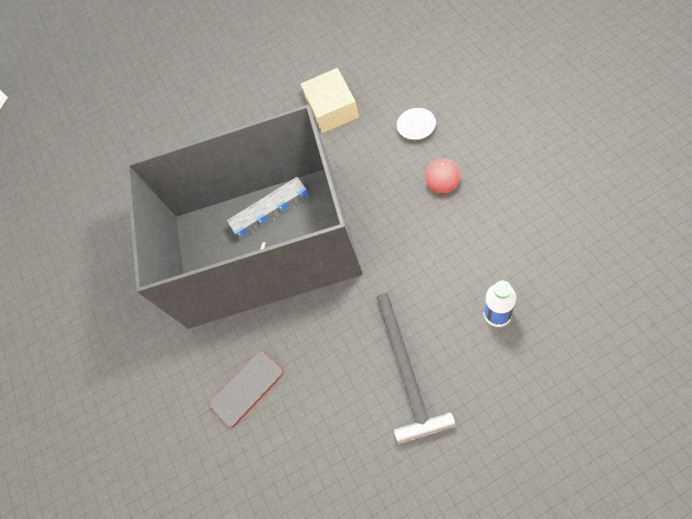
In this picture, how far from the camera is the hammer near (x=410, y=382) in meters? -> 1.059 metres
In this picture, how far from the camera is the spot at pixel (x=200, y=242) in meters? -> 1.306 metres
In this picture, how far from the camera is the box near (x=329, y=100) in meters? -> 1.343 metres
